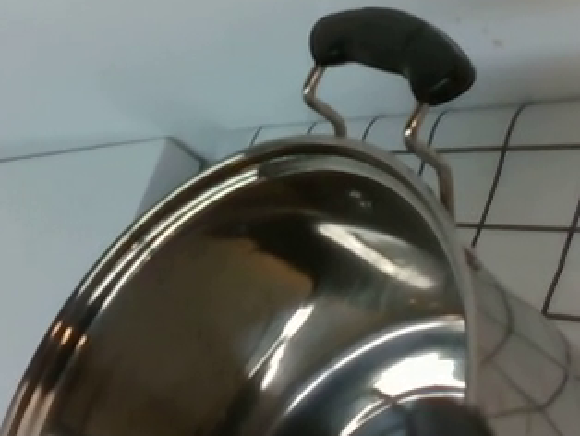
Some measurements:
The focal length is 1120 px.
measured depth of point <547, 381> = 36.9 centimeters
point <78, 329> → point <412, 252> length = 14.4 centimeters
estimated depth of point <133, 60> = 65.6 centimeters
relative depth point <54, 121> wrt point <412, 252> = 33.6 centimeters
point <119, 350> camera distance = 48.2 centimeters
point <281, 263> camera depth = 48.9 centimeters
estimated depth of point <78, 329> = 47.4 centimeters
